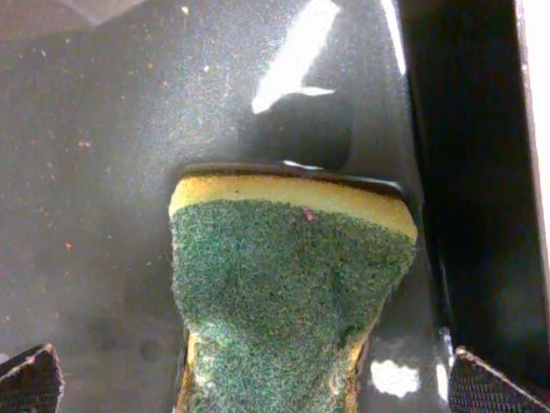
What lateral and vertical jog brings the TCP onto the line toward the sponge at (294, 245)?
Move 0.9 cm right and 2.8 cm up to align with the sponge.
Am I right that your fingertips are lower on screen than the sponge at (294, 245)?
Yes.
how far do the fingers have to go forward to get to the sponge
0.9 cm more.
